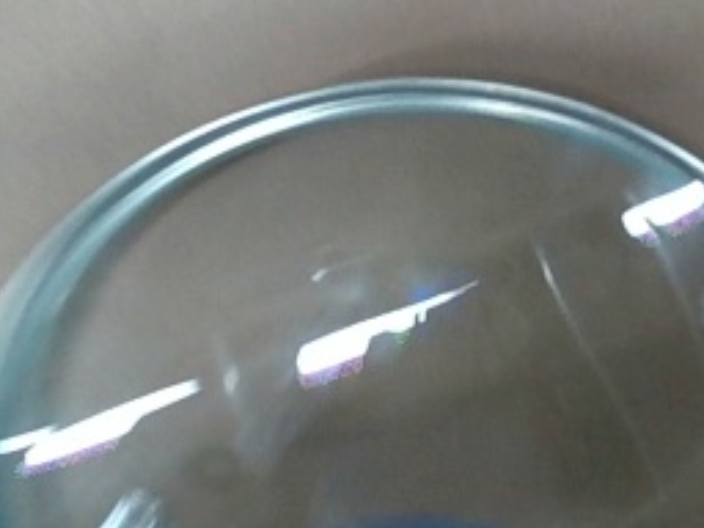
the spot at x=438, y=59 distance from the lid located at x=416, y=323:
2 inches
measured distance the spot at x=358, y=133 to the spot at x=595, y=328:
2 inches
the spot at x=9, y=1 ↔ the spot at x=45, y=364 distance:
3 inches
distance camera to the lid located at x=416, y=323:
8 inches
the spot at x=438, y=59 camera range:
7 inches
